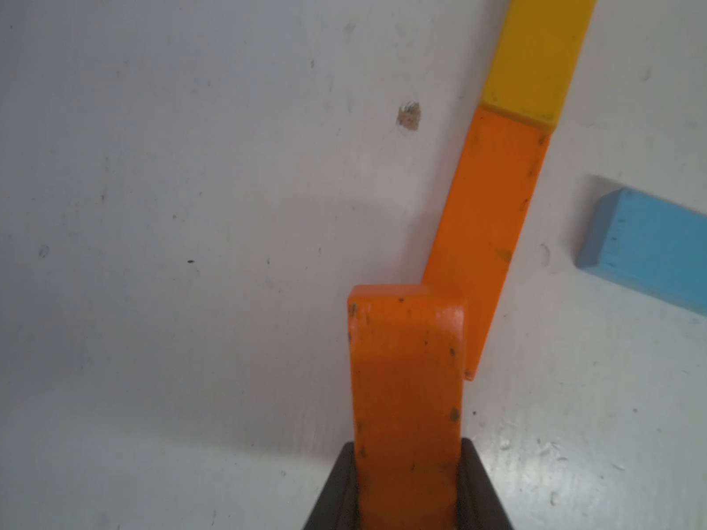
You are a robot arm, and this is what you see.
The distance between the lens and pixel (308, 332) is 4.9 inches.
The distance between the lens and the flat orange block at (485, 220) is 4.0 inches.
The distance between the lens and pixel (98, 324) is 5.5 inches.
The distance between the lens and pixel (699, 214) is 4.0 inches.
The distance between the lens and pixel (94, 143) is 5.7 inches.
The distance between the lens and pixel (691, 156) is 4.1 inches.
